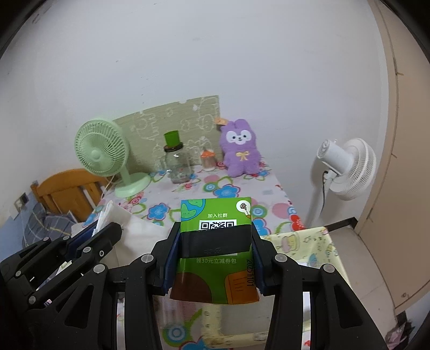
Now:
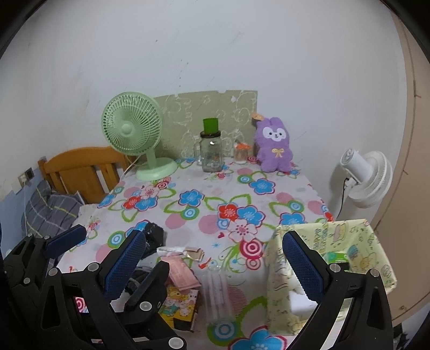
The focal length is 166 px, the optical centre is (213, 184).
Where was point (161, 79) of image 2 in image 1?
[126, 99]
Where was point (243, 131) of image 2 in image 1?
[209, 138]
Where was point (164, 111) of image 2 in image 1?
[132, 129]
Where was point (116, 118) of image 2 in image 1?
[85, 146]
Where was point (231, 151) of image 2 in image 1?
[199, 159]
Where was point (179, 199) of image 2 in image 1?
[148, 213]
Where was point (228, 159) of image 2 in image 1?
[197, 167]
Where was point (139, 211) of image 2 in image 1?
hidden
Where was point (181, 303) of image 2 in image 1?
hidden
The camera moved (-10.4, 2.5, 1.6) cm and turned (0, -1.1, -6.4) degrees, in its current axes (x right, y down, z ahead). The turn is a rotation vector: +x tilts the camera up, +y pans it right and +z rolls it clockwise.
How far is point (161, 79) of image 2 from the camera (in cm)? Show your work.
Match in image 1: (126, 99)
Lens distortion: too large to triangulate
Depth ≈ 54.0 cm
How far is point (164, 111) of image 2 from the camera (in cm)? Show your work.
Match in image 1: (132, 129)
Lens distortion: too large to triangulate
Depth ≈ 61.2 cm
